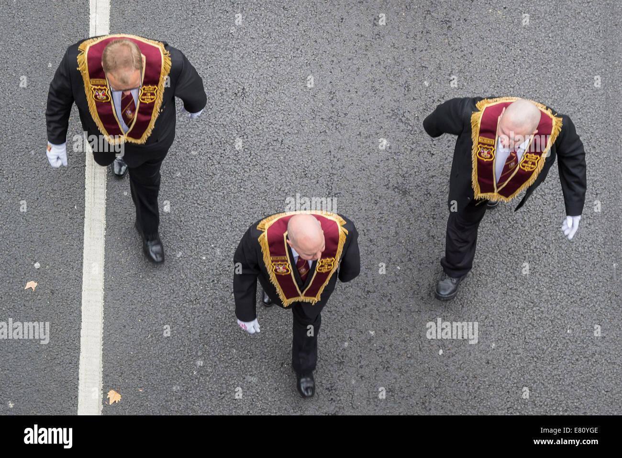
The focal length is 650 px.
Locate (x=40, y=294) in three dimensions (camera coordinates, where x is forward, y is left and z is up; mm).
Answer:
(5023, 2104, -508)

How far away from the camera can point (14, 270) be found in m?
5.04

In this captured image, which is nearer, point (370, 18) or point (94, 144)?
point (94, 144)

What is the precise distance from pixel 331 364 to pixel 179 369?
3.86 feet

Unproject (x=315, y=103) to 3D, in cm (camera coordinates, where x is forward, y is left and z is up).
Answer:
(542, -4, 105)

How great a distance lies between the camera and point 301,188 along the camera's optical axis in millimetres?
5281

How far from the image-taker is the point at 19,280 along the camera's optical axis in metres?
5.03

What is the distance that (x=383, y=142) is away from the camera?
212 inches

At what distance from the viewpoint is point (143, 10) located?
5.46 m

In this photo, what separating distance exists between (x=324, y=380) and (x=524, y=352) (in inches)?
62.5

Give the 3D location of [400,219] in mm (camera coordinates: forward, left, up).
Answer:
(5285, -730, 80)

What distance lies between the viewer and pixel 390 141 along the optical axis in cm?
539

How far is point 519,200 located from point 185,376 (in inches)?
120

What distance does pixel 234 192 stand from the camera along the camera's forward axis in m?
5.25

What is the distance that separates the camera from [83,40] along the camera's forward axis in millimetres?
3990

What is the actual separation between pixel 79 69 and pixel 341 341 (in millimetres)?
2739

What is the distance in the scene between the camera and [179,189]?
525cm

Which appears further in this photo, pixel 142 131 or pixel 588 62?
pixel 588 62

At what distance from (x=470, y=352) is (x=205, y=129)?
2.79m

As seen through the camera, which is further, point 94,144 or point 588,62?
point 588,62

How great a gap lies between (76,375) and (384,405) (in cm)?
237
